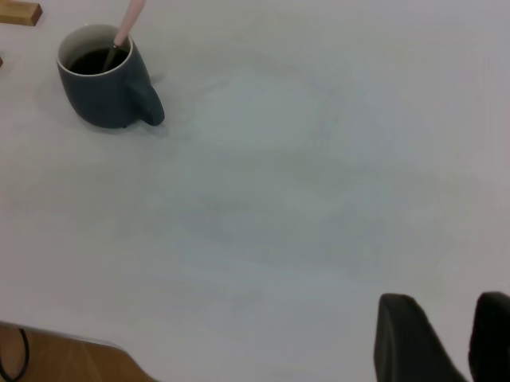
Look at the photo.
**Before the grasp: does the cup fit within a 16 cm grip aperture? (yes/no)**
Yes

